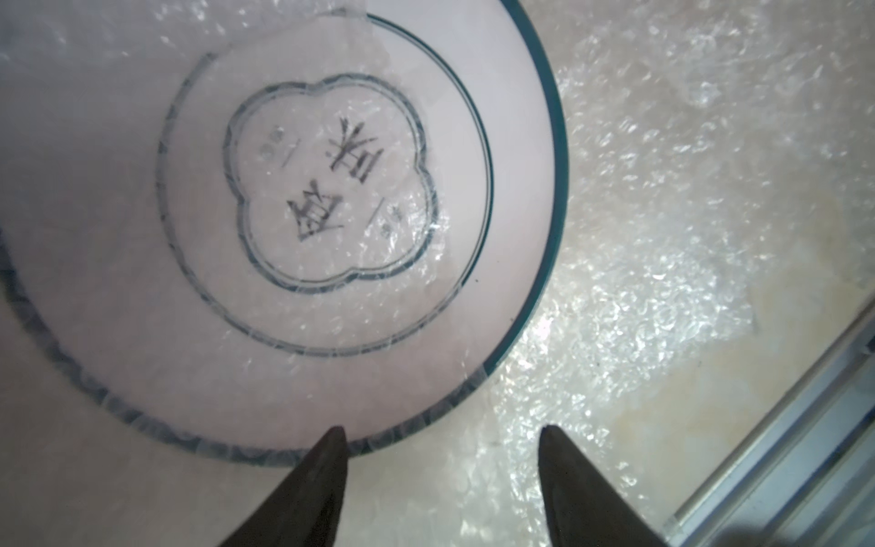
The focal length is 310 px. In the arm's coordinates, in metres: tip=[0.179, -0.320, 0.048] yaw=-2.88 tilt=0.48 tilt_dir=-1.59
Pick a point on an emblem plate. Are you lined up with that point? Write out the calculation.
Emblem plate: at (516, 189)
Spot straight below the gripper: (429, 398)
Gap right in the picture ~ 0.036 m
Gap up in the picture ~ 0.081 m
Picture right, in the arm's axes = (cos(yaw), sin(yaw)) = (cos(-2.88), sin(-2.88)) = (-0.966, -0.259)
Picture up, in the arm's axes = (-sin(yaw), cos(yaw)) = (0.259, -0.966)
Move = gap right * picture right + gap up * picture up = 0.036 * (-0.966, -0.259) + 0.081 * (0.259, -0.966) = (-0.014, -0.088) m
New position = tip + move = (0.179, -0.320) + (-0.014, -0.088) = (0.165, -0.408) m
Distance to move = sqrt((-0.014)**2 + (-0.088)**2) = 0.089 m
Lined up (within 0.02 m)? 0.089 >= 0.02, so no
